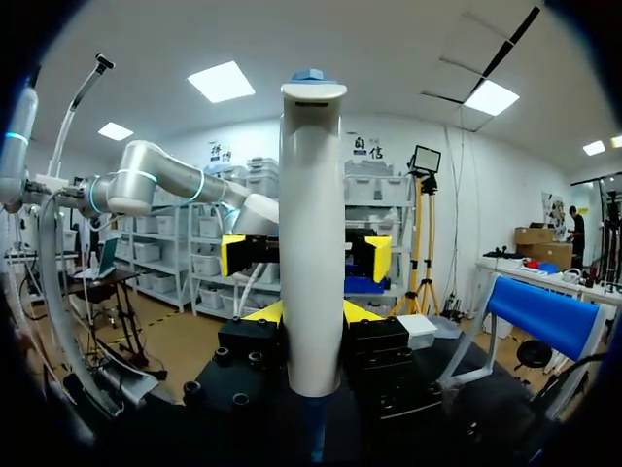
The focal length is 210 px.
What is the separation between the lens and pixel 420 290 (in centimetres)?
189.5

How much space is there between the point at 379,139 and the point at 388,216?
1274mm

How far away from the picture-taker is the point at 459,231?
2188 mm

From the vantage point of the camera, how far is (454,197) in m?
2.192

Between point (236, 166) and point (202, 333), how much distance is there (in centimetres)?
177.6

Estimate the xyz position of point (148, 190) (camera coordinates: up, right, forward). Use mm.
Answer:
(91, -410, 373)

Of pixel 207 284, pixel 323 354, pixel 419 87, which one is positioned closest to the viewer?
pixel 323 354

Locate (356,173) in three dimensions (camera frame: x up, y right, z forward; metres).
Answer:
(0.635, 0.480, 2.331)

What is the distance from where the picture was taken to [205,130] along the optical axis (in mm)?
2625

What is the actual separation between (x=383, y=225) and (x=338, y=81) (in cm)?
154.4

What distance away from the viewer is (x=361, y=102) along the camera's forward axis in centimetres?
210.4

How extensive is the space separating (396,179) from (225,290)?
7.091ft

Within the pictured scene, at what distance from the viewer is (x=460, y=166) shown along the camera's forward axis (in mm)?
2194

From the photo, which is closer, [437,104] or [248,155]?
[437,104]

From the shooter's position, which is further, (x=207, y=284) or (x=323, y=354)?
(x=207, y=284)

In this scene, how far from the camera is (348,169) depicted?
7.700 feet

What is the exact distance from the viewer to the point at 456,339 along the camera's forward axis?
468 millimetres

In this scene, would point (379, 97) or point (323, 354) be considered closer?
point (323, 354)

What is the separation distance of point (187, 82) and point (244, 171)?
1316mm

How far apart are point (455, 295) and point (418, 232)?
51.96 inches

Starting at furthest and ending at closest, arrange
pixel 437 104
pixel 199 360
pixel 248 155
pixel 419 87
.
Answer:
pixel 248 155 > pixel 437 104 > pixel 419 87 > pixel 199 360

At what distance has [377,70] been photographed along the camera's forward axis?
149.1 centimetres

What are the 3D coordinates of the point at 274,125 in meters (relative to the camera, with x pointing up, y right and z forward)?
(1.367, -0.550, 2.490)
